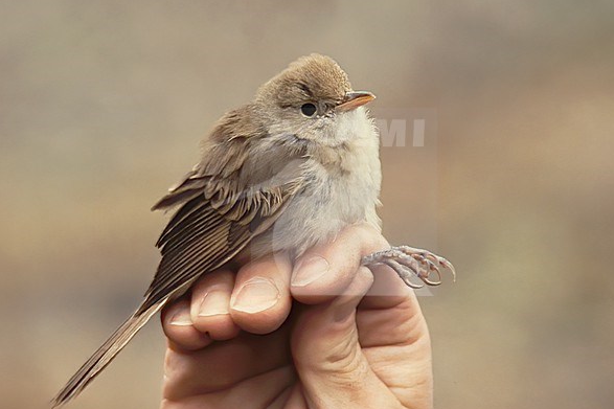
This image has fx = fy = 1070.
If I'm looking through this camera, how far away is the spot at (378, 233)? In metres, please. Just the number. 0.305
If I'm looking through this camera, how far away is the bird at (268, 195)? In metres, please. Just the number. 0.306
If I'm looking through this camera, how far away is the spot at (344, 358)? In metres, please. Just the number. 0.304
